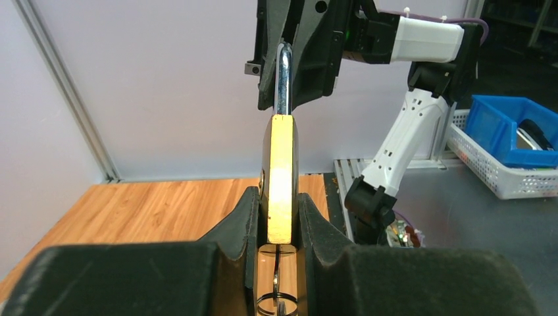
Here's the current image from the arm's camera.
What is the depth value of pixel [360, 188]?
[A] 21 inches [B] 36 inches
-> [A] 21 inches
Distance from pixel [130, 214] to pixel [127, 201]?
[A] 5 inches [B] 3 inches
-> [B] 3 inches
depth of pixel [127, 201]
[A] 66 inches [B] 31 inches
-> [B] 31 inches
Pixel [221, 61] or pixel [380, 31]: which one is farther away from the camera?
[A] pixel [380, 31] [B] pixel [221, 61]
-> [B] pixel [221, 61]
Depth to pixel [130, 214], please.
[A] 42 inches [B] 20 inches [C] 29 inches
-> [C] 29 inches
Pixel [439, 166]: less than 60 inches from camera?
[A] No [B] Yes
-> [B] Yes
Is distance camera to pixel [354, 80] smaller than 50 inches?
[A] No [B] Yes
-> [B] Yes
